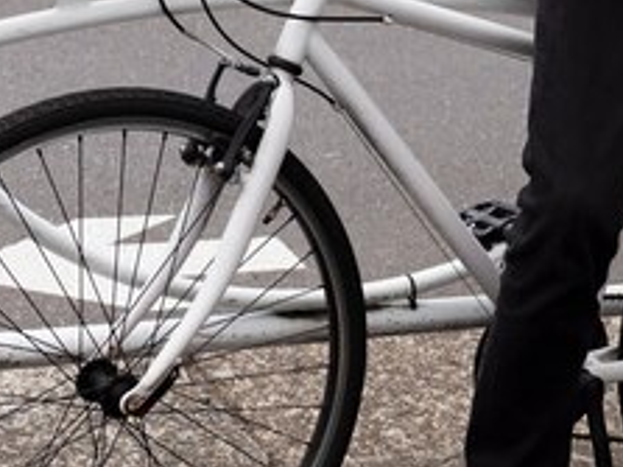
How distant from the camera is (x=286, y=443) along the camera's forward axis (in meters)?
3.43

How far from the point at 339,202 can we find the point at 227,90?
0.54 meters

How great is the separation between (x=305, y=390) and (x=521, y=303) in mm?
514

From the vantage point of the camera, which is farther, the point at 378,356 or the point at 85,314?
the point at 378,356

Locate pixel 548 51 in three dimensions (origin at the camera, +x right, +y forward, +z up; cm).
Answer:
(32, 291, 25)

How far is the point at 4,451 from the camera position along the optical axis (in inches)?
141

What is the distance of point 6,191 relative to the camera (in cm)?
294

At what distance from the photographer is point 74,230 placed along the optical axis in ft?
10.4

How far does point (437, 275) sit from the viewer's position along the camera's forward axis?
11.1 feet

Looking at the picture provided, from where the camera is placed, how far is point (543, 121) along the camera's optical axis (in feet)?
9.60

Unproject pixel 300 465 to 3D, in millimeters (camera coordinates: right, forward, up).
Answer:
(-17, 3296, -357)

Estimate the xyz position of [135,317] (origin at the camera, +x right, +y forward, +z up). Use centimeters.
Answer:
(-25, 301, -12)

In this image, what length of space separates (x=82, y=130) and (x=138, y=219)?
0.58 metres

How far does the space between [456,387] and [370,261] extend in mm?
947

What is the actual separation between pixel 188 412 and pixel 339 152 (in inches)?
91.8

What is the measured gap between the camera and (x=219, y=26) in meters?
3.09

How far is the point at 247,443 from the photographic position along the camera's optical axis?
3.65 meters

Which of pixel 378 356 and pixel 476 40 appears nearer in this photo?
pixel 476 40

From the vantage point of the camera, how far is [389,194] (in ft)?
18.2

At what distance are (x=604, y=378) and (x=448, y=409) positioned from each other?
0.85 metres
